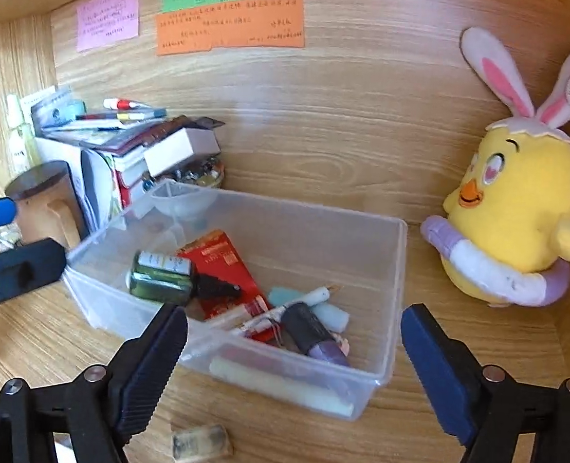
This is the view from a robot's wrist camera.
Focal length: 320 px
Prompt: whether the yellow chick plush at <519, 215> is farther from the viewer than the small tan eraser at <201, 443>
Return JSON.
Response: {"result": true}

Prompt: Is it more than 200 millimeters from the camera to the red packet at <221, 266>? Return JSON.
Response: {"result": true}

Prompt: What distance separates the dark green bottle at <162, 279> from the camera? (Unit: millimeters) Return JSON.
Response: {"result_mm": 236}

Prompt: Give the depth of the brown lidded mug at <47, 204> relative to the camera. (Unit: millimeters) Return JSON.
Response: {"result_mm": 275}

Prompt: Let me know the depth of the surface at <66, 158>. (Unit: millimeters) Return JSON.
Response: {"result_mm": 310}

